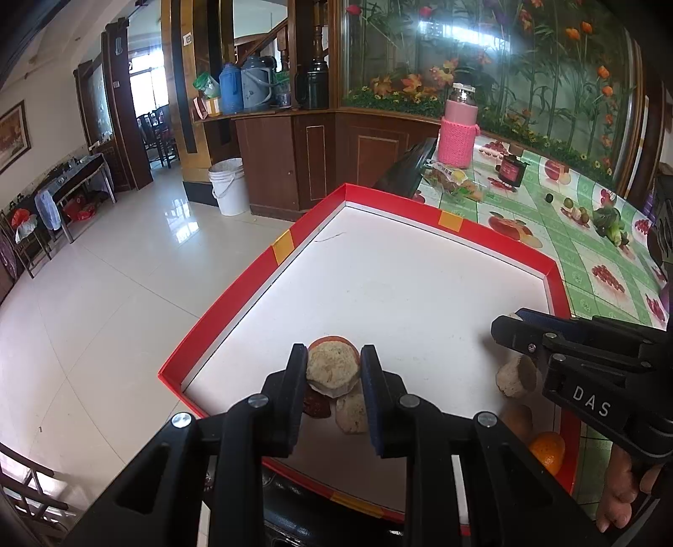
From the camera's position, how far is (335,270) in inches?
8.57

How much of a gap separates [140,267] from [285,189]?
1125 mm

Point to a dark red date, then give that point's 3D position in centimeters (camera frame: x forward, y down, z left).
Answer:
(316, 405), at (13.0, 6.6, 0.9)

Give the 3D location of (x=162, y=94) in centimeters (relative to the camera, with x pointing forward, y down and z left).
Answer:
(275.2, -322.9, 291.9)

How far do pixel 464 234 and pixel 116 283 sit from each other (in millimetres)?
1917

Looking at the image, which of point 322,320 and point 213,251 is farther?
point 213,251

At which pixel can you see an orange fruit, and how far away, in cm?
[335,339], 13.5 cm

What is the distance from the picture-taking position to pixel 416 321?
18.4cm

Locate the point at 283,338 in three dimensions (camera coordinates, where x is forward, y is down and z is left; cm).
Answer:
(17.0, 3.7, 3.4)

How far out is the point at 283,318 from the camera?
0.597 feet

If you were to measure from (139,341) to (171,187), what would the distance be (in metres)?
2.138

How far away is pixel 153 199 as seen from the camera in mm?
2191

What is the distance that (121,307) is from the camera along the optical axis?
114.8 centimetres

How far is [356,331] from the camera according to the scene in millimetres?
177

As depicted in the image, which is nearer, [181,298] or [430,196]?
[430,196]

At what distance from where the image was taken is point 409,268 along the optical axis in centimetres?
22.3

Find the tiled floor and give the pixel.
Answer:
(105, 316)

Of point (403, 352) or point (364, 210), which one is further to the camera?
point (364, 210)

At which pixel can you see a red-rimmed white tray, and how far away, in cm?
(421, 278), 21.6 cm

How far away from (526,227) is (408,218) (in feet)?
0.719

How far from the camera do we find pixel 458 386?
14.7 centimetres
